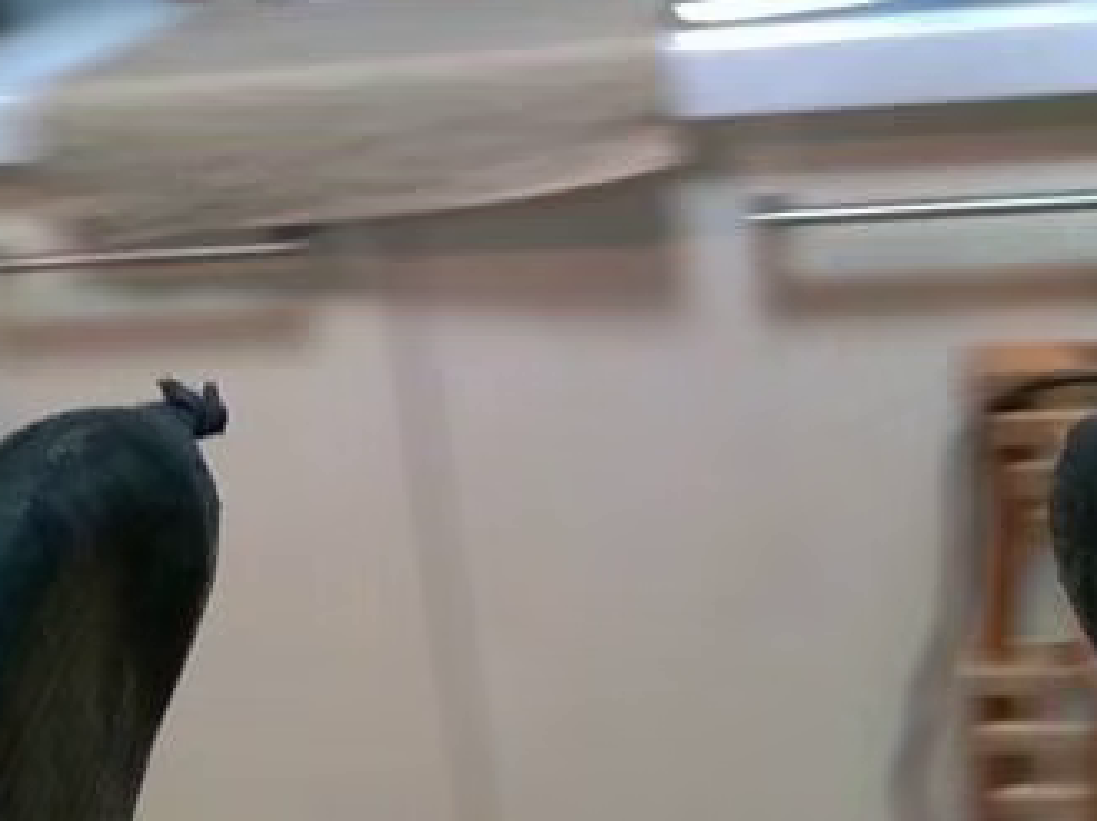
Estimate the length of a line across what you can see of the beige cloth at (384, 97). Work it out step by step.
Physical size ≈ 30.8 cm
Opposite edges: (46, 136), (657, 66)
Size in the image = √((657 − 46)² + (136 − 66)²) = 615 px
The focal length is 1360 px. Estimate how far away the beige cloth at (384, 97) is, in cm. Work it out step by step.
Depth = focal length × physical size ÷ size in the image = 1360 × 30.8 ÷ 615 = 68.1 cm
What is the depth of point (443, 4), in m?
0.822
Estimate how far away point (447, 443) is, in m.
0.741
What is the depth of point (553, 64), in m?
0.638
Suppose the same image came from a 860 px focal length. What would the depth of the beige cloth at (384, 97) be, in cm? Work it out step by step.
Depth = focal length × physical size ÷ size in the image = 860 × 30.8 ÷ 615 = 43.1 cm
